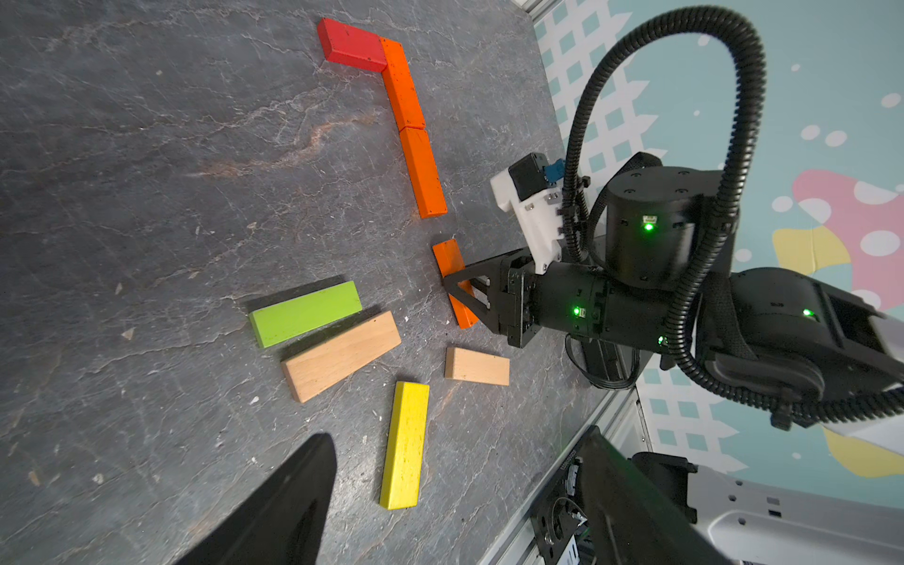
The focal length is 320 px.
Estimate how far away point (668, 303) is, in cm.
21.7
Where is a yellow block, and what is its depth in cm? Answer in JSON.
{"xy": [400, 491], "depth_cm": 25.2}
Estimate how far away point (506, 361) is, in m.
0.373
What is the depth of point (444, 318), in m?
0.336
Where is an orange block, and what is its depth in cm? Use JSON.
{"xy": [397, 75], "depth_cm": 33.3}
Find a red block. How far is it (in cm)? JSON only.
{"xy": [353, 48], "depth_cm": 29.9}
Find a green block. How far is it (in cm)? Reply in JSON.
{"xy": [284, 320], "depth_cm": 21.8}
